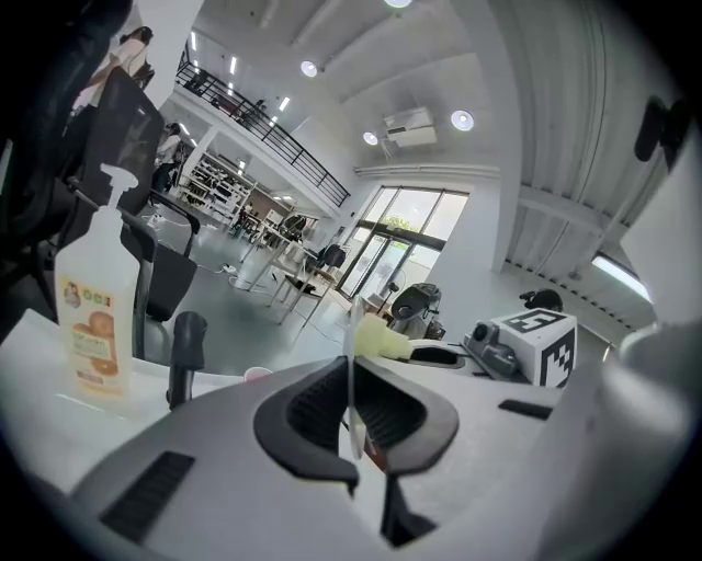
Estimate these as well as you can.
depth from camera for the white plate at (351, 368)
I need it in centimetres. Round it.
Answer:
10 cm
Is the distance from the camera to point (307, 392) smaller than the distance from the camera to point (342, 179)?
Answer:
yes
how far away is point (459, 277) from the camera in this shot
I need it in centimetres. Round it.
Answer:
305 cm
Guess how far point (301, 315) is from the lens. I need it in centimetres. Round it.
Answer:
208 cm
Is it the case that point (326, 415) is closer to the camera than point (389, 352)?
Answer:
yes
Please give distance of the white plate at (351, 368) from point (307, 392). I need it in centimetres. Round it.
Answer:
4 cm
Tell me the distance between point (342, 179) and point (389, 352). I need it in centimetres. Round it.
Answer:
696 cm
